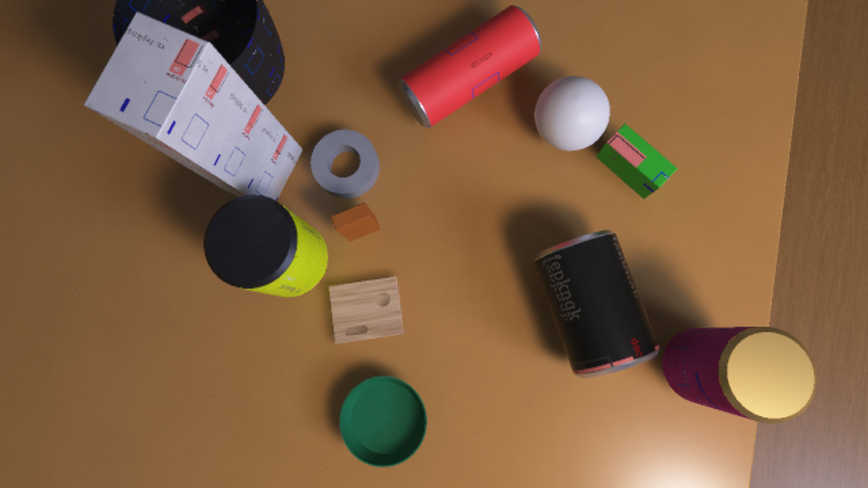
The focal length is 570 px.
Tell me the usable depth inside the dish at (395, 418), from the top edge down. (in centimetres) 2
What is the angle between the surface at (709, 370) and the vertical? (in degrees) 0
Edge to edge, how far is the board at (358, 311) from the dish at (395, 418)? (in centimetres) 4
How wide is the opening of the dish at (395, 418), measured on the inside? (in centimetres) 7
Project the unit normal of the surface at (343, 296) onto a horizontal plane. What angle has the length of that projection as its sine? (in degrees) 0
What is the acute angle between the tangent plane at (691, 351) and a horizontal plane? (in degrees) 90
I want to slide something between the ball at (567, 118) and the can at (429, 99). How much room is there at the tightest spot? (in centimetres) 3
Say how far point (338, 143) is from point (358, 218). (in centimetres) 10
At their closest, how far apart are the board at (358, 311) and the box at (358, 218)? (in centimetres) 4
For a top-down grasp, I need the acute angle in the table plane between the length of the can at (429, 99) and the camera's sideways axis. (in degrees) 34
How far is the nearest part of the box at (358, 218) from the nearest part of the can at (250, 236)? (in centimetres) 2
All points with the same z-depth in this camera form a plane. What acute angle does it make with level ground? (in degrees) 9
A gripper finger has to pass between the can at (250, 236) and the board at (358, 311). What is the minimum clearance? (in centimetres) 1
